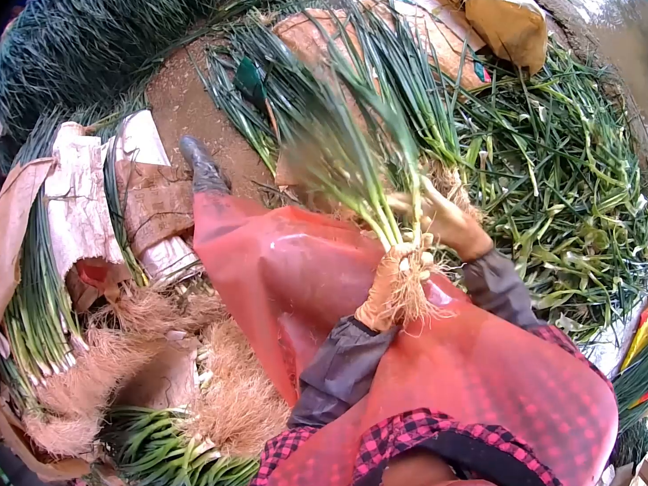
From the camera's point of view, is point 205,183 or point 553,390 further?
point 205,183

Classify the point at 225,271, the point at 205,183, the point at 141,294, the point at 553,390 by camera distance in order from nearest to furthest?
the point at 553,390 < the point at 225,271 < the point at 141,294 < the point at 205,183

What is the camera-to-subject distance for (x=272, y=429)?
39.2cm

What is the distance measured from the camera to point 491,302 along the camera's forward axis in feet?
1.17

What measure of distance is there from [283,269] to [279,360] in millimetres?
172

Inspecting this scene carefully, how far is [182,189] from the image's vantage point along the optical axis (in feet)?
2.46

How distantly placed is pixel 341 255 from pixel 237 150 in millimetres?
578

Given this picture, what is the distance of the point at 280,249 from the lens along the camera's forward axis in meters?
0.40

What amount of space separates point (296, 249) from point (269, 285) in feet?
0.23

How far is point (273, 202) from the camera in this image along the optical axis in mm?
795

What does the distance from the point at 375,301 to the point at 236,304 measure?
0.757ft

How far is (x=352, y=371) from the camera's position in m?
0.34

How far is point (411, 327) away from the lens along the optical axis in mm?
344

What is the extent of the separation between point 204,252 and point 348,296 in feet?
0.86

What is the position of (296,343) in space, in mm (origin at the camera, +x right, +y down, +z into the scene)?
(-48, 165, 427)

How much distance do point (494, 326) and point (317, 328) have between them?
280 mm

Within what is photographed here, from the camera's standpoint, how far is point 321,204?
707mm

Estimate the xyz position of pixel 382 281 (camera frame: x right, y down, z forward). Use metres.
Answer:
(0.082, 0.054, 0.370)

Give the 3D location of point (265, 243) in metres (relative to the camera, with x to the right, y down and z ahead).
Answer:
(-0.086, 0.001, 0.396)

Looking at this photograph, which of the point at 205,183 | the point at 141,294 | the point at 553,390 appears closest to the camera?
the point at 553,390

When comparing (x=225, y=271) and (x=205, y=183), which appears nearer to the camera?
(x=225, y=271)

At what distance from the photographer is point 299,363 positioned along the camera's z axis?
0.42m

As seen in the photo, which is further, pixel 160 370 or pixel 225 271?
pixel 160 370
